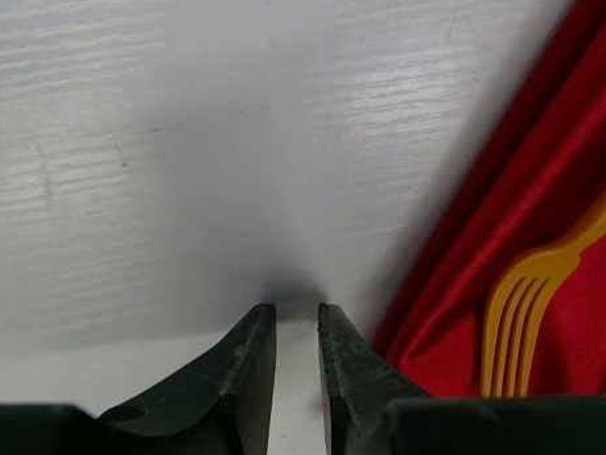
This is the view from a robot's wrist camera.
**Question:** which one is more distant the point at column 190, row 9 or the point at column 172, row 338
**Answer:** point at column 172, row 338

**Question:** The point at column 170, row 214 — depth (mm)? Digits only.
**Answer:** 128

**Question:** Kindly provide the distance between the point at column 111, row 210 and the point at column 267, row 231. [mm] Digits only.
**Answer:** 38

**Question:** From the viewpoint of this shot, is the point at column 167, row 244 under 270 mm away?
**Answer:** Yep

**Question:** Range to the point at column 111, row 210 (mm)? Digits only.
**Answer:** 125

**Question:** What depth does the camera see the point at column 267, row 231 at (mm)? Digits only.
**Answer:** 135

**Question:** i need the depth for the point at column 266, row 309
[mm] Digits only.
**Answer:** 133

